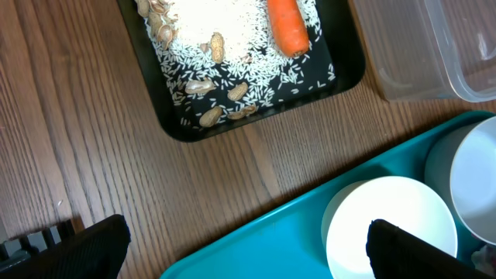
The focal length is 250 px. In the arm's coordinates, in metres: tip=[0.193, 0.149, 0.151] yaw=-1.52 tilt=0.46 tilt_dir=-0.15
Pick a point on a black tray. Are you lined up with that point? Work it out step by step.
Black tray: at (339, 34)
Going straight down, the gripper lands at: (231, 172)
Offset right in the image ≈ 0.100 m
Offset up in the image ≈ 0.135 m
Image right, in the arm's axes = (cos(yaw), sin(yaw)) = (cos(-1.52), sin(-1.52)) = (0.051, -0.999)
Image up, in the arm's axes = (-sin(yaw), cos(yaw)) = (0.999, 0.051)
Move = offset right * image right + offset up * image up = 0.100 * (0.051, -0.999) + 0.135 * (0.999, 0.051) = (0.140, -0.093) m
New position = tip + move = (0.193, 0.149) + (0.140, -0.093) = (0.333, 0.056) m
Length of the move = sqrt(0.140^2 + (-0.093)^2) = 0.168 m
Lined up (within 0.02 m)? 0.168 >= 0.02, so no
